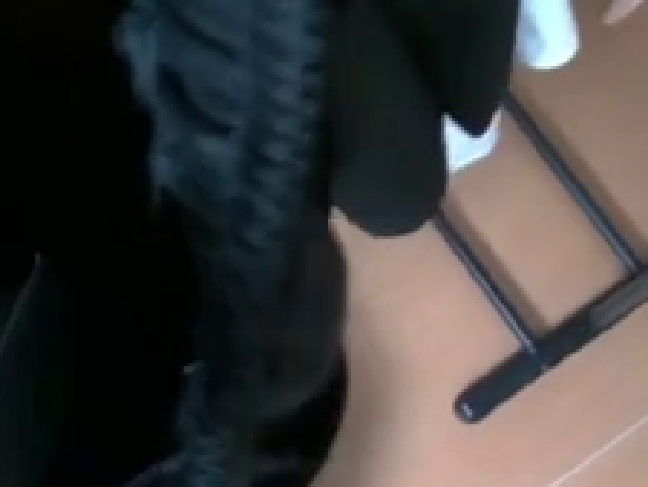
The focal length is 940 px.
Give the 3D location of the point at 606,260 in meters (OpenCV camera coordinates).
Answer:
(0.355, 0.023, 1.178)

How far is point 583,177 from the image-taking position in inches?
47.33

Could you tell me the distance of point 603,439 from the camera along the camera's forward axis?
44.75 inches

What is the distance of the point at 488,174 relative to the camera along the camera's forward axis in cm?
121.5

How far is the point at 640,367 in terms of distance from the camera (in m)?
1.15

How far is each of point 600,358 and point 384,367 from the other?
270 millimetres

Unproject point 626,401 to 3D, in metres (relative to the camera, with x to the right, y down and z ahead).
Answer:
(0.376, 0.197, 1.143)

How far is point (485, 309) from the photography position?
1.18 m

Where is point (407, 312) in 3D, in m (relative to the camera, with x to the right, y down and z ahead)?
(0.106, 0.089, 1.190)

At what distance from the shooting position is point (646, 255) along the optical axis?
117.6 cm

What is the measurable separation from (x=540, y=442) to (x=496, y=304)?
7.09 inches

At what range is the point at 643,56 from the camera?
1.23 m

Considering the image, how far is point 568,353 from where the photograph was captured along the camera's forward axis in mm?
1128

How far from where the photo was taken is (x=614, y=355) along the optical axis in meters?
1.16
